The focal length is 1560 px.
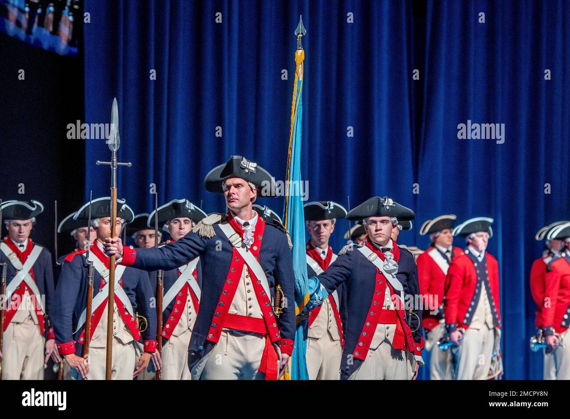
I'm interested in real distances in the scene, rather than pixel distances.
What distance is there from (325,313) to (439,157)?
1667mm

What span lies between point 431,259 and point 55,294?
9.79 feet

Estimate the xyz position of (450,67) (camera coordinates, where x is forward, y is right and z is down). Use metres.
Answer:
(11.60, 1.22, -1.05)

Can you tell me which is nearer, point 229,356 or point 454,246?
point 229,356

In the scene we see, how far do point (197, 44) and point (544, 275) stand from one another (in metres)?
3.03

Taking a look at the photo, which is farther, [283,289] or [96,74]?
[96,74]

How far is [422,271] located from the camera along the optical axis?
1120 cm

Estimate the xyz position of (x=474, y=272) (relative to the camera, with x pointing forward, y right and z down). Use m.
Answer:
(11.05, 1.34, 0.45)

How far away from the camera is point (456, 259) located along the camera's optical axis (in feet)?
36.5

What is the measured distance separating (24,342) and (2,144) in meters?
1.51

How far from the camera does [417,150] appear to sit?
37.9 ft

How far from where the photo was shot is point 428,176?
11.5m

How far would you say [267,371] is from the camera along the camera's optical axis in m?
8.54

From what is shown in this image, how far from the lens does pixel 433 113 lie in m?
11.5

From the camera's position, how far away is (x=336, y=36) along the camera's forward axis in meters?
11.4

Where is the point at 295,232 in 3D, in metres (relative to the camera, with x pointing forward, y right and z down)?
(9.86, 0.07, 0.15)

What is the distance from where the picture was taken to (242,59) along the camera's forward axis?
11312mm

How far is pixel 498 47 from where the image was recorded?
1162cm

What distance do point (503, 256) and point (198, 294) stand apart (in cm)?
251

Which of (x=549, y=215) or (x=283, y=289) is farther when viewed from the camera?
(x=549, y=215)

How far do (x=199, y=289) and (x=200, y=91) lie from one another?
1.53 m
